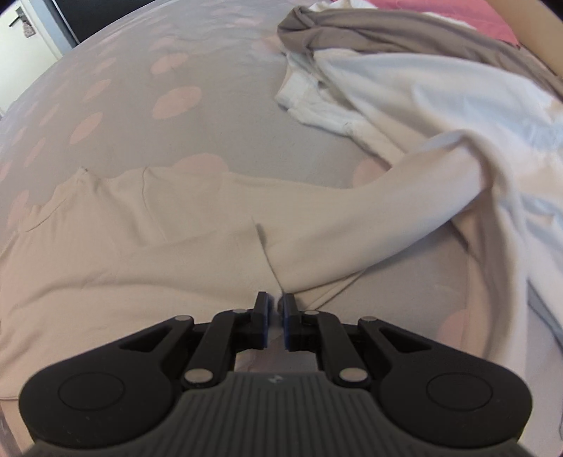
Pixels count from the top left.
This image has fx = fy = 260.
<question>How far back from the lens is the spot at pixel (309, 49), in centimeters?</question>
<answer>22.6</answer>
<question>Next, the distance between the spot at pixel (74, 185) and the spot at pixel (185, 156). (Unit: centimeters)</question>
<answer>16.0</answer>
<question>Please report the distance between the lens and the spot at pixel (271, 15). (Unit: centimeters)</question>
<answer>38.9</answer>
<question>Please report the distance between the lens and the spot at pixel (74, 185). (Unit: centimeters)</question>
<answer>25.3</answer>
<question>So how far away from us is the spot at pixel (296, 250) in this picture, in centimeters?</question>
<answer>16.2</answer>
